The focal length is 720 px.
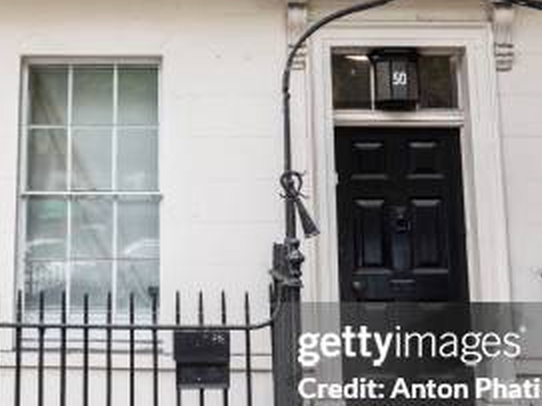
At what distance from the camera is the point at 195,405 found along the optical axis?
5350 mm

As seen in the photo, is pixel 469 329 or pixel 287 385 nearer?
pixel 287 385

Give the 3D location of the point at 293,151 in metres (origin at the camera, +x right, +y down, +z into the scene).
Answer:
(0.16, -0.41, 5.75)

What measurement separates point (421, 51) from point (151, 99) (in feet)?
7.38

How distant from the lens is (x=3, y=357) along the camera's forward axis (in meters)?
5.25

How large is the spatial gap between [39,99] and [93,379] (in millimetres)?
2344

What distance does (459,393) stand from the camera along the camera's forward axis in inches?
241

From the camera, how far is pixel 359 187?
6155 millimetres

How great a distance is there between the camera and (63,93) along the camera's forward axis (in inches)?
230

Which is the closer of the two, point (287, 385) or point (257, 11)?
point (287, 385)

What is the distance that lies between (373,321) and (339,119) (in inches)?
66.1

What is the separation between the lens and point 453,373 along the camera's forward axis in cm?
623

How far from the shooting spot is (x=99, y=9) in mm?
5795

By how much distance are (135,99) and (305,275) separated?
200 cm

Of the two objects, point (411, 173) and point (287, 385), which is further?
point (411, 173)

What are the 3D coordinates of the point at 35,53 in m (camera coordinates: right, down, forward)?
(-1.92, -1.23, 5.69)

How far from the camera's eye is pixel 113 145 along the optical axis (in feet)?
19.1

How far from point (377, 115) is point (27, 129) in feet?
9.46

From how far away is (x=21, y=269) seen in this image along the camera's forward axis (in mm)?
5493

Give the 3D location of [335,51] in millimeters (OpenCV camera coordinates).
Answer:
(504, -1251, 6133)

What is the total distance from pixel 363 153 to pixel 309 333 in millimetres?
1603
